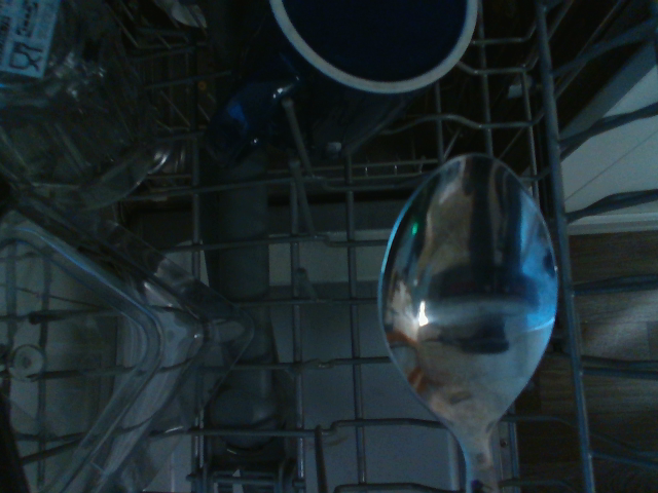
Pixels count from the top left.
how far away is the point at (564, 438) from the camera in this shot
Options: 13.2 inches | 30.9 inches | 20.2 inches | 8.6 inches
30.9 inches
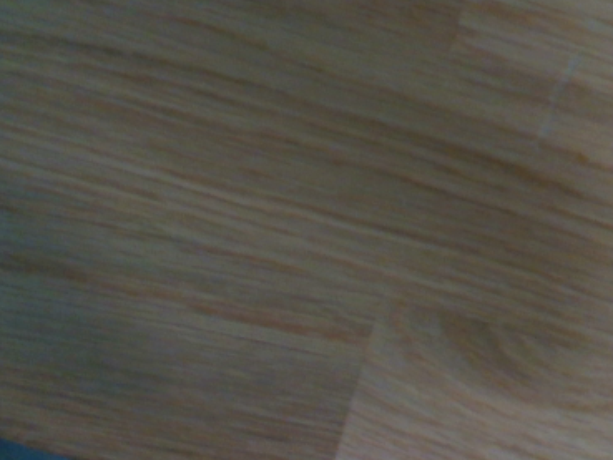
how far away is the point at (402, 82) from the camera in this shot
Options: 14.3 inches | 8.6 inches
8.6 inches
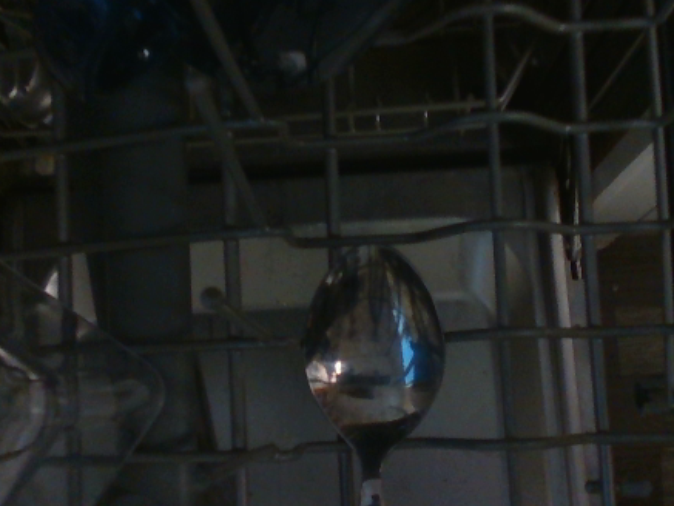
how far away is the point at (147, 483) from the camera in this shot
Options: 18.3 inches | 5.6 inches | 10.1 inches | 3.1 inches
10.1 inches
